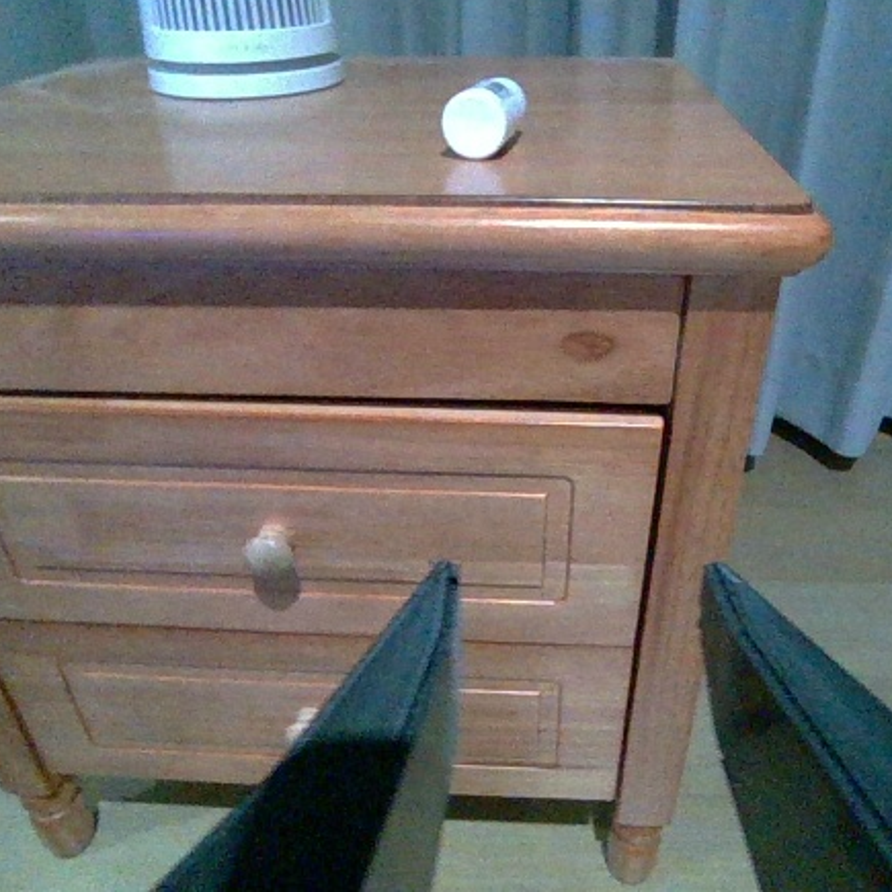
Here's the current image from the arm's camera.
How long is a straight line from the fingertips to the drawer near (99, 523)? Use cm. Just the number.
38.2
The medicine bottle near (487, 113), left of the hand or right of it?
left
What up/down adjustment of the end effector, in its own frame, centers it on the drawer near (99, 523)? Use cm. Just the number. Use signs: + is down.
18.7
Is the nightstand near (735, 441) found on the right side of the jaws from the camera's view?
Yep.
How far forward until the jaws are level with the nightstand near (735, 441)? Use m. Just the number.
0.239
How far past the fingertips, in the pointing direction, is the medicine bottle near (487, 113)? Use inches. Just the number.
11.8
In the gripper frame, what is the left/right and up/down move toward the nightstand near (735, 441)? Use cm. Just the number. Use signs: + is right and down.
[9.4, 12.9]
